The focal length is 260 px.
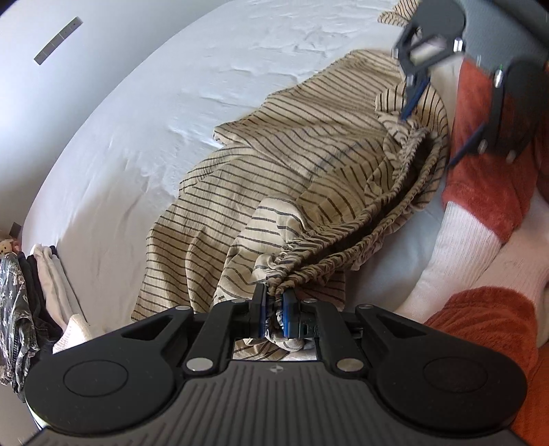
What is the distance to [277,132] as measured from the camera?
0.322 m

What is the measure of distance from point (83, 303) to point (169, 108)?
18.82 inches

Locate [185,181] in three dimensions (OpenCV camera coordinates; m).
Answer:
(-0.137, -0.073, 0.357)

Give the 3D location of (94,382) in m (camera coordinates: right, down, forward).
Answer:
(-0.046, 0.038, 0.043)

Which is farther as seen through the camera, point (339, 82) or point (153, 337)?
point (339, 82)

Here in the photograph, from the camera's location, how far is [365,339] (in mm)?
77

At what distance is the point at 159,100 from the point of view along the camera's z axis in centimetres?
58.7

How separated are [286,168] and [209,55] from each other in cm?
58.2

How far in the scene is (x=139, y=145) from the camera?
19.96 inches

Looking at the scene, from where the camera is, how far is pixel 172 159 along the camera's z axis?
42.5 cm

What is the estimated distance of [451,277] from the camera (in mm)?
188

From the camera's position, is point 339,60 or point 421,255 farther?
point 339,60

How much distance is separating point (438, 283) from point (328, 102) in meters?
0.294

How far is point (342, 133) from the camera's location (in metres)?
0.312

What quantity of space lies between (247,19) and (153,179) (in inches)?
28.91

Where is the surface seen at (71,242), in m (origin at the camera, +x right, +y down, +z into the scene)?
(-0.503, 0.030, 0.471)

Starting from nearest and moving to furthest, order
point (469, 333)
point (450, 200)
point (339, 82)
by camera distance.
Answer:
point (469, 333)
point (450, 200)
point (339, 82)

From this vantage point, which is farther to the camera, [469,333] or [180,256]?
[180,256]

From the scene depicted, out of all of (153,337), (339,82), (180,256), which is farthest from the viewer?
(339,82)

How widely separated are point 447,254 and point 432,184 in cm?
7.3

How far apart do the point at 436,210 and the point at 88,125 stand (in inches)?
52.02

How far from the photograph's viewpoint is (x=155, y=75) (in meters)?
0.726

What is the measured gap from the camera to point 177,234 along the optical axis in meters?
0.315
